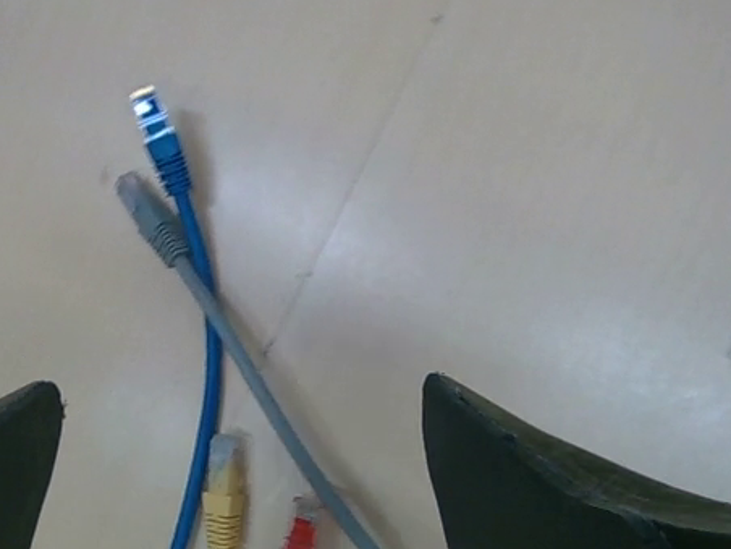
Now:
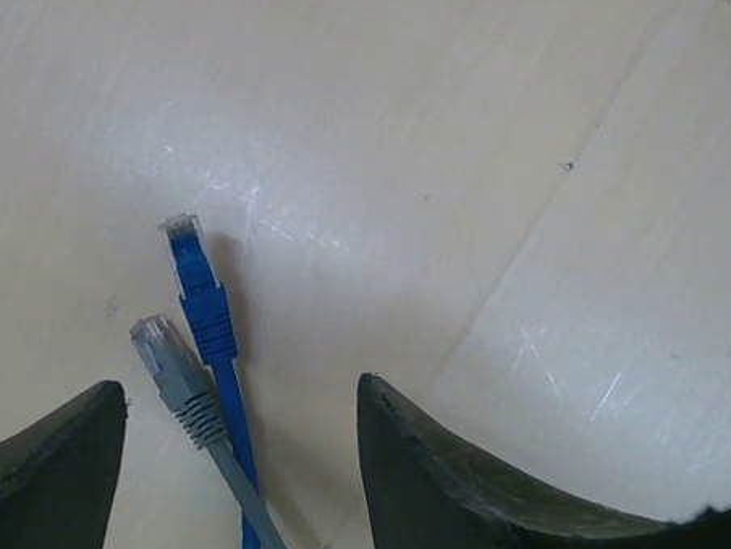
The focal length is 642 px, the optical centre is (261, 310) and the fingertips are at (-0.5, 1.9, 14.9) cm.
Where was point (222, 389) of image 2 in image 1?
[182, 214]
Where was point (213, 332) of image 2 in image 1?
[172, 168]
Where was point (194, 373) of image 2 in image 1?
[162, 207]
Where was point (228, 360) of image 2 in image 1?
[185, 189]
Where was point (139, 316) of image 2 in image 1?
[121, 173]
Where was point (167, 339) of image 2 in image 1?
[141, 187]
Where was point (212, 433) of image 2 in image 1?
[176, 250]
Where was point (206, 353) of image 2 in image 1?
[169, 185]
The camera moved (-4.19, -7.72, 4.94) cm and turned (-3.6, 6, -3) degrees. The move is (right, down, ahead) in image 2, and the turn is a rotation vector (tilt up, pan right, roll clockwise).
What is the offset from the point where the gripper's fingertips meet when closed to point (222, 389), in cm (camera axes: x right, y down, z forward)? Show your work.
In image 1: (182, 214)
Lens distortion: small
With the camera's turn undone = (182, 214) rotated by (3.6, -6, 3) degrees = (118, 164)
Disparity in y = 164 - 389 = -225 px
Pixels from centre = 164 - 310 = -146 px
Depth = (focal length * move down - pixels from centre * move ahead) / disparity = (642 * (-7.72) - (-146) * 4.94) / (-225) = (-4956.24 - (-721.24)) / (-225) = -4235 / (-225) = 18.8 cm
Right of the camera = (x - centre x) * depth / focal length = (222 - 261) * 18.8 / 642 = -1.1 cm
Down from the camera = (y - centre y) * depth / focal length = (389 - 310) * 18.8 / 642 = 2.3 cm
Offset = (right, down, depth) - fingertips = (-1.1, 2.3, 18.8) - (-0.5, 1.9, 14.9) = (-0.6, 0.4, 3.9) cm
Between the fingers? no
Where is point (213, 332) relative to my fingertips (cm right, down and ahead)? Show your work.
In image 1: (172, 168)
Lens distortion: small
With the camera's turn undone = (172, 168) rotated by (3.6, -6, 3) degrees = (109, 115)
Disparity in y = 115 - 332 = -217 px
Pixels from centre = 115 - 310 = -195 px
Depth = (focal length * move down - pixels from centre * move ahead) / disparity = (642 * (-7.72) - (-195) * 4.94) / (-217) = (-4956.24 - (-963.3)) / (-217) = -3992.94 / (-217) = 18.4 cm
Right of the camera = (x - centre x) * depth / focal length = (213 - 261) * 18.4 / 642 = -1.4 cm
Down from the camera = (y - centre y) * depth / focal length = (332 - 310) * 18.4 / 642 = 0.6 cm
Offset = (right, down, depth) - fingertips = (-1.4, 0.6, 18.4) - (-0.5, 1.9, 14.9) = (-0.9, -1.3, 3.5) cm
Between the fingers? no
